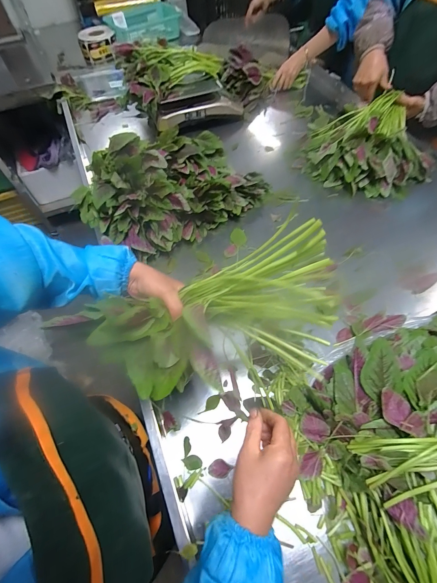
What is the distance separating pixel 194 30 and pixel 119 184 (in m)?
1.30

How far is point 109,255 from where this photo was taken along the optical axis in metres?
0.39

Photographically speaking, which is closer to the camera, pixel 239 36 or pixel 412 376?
pixel 412 376

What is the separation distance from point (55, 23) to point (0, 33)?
31.4 centimetres

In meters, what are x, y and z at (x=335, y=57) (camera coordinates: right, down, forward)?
(0.445, -0.874, 1.121)

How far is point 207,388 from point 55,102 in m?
1.32

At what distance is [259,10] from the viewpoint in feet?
4.33

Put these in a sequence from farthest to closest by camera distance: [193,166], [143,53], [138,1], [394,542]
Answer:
1. [138,1]
2. [143,53]
3. [193,166]
4. [394,542]

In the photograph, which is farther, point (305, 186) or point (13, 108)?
point (13, 108)

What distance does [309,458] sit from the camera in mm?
443

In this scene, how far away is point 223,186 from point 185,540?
2.661 ft

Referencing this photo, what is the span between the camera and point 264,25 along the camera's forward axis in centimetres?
138.0

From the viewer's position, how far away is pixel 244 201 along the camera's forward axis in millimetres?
822

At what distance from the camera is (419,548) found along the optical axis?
326 mm

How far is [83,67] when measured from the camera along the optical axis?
1.35 meters

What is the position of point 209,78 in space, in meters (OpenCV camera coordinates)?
(-0.034, -0.751, 1.043)

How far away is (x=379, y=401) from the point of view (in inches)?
16.65

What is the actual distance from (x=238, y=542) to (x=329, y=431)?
0.28 meters

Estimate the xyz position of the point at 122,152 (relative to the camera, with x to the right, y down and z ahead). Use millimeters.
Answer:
(-274, -382, 794)

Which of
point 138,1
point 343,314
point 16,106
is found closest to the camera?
point 343,314

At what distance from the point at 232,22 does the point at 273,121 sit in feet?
1.97

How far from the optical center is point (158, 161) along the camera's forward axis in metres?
0.77

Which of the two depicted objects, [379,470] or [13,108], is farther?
[13,108]
